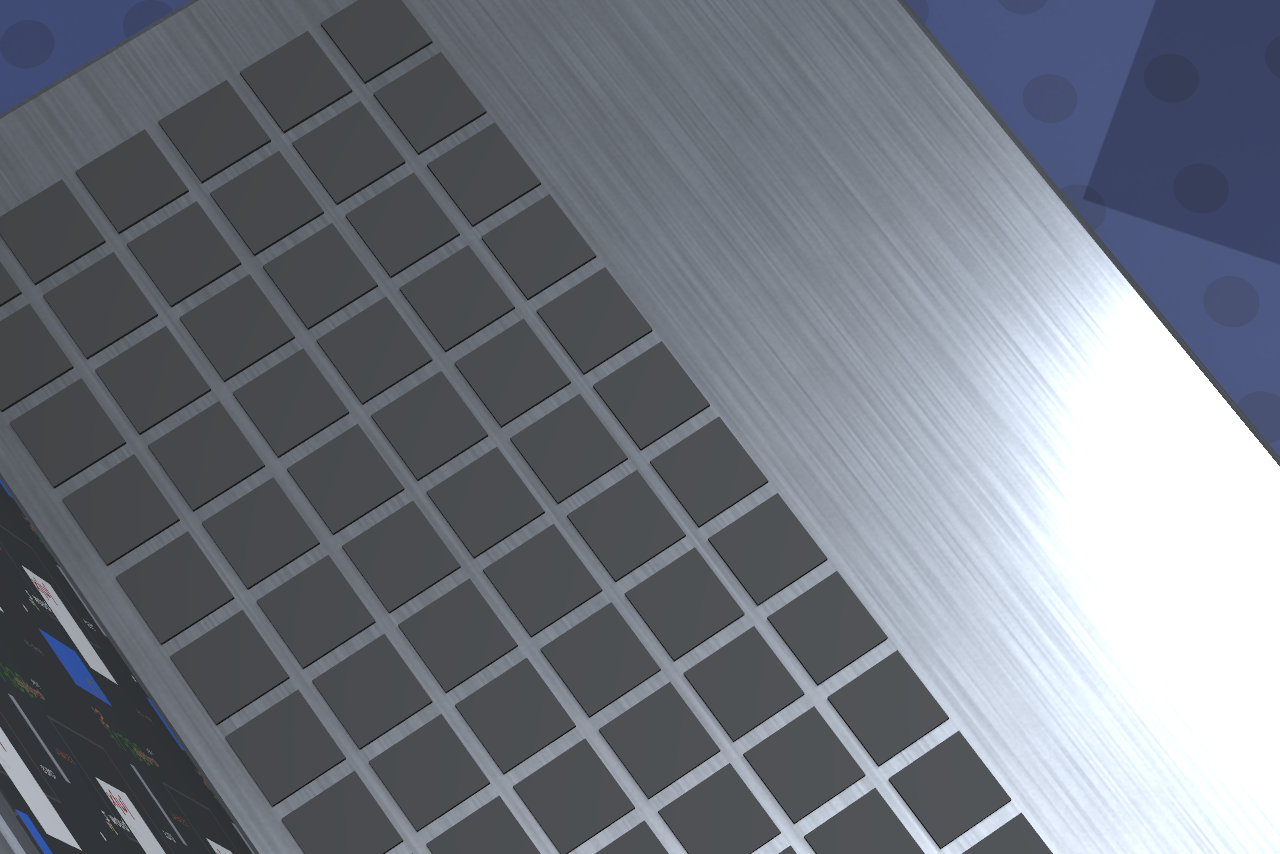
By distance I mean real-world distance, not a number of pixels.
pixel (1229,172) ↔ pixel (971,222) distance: 0.056 metres
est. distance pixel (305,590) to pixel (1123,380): 0.160 metres
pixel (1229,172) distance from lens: 0.750 metres
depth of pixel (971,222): 0.733 metres
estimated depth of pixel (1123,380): 0.720 metres
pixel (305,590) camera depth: 0.704 metres
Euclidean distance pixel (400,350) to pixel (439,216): 0.029 metres
